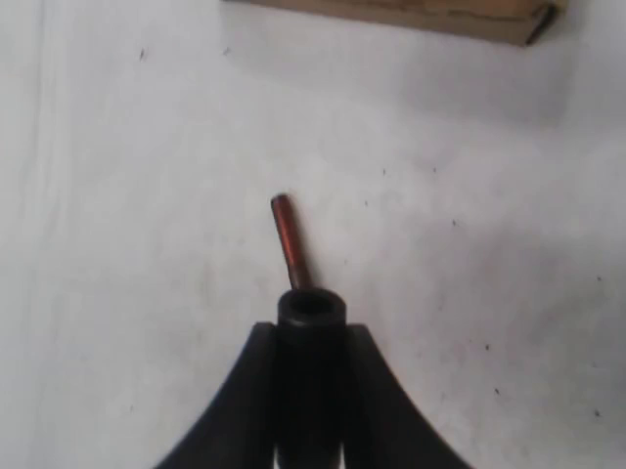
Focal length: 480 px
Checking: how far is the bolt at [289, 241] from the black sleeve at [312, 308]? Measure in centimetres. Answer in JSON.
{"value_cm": 11.7}
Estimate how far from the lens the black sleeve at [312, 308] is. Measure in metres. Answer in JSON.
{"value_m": 0.115}
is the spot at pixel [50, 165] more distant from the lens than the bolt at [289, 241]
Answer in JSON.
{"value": true}
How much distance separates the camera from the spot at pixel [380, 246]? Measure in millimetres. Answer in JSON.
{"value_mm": 223}
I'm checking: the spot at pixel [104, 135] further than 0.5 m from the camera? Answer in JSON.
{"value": false}
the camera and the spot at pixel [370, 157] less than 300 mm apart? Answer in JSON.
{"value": true}
